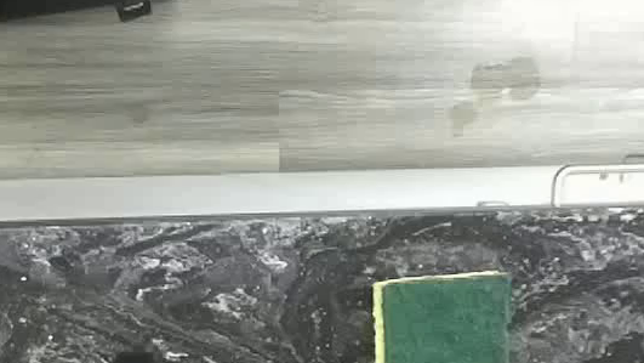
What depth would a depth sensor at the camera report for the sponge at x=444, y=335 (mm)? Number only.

539

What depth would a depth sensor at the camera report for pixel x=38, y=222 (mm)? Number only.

484

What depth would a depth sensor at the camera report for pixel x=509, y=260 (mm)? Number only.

567

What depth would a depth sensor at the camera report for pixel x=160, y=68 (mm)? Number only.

1376

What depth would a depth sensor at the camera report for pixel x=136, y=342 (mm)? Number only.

498

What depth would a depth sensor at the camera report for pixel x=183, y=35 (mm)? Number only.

1386

